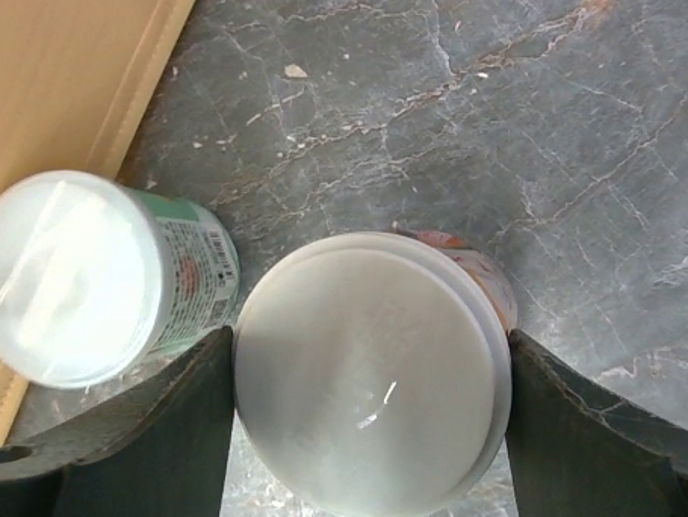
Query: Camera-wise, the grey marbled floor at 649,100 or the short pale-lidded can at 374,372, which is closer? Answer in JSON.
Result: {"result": "short pale-lidded can"}
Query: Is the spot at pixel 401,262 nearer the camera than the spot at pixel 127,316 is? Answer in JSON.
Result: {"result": true}
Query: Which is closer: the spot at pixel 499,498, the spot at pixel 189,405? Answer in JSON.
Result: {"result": "spot at pixel 189,405"}
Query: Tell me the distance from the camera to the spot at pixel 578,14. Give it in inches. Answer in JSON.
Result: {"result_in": 9}
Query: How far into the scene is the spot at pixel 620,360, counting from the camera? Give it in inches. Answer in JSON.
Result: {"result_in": 9}
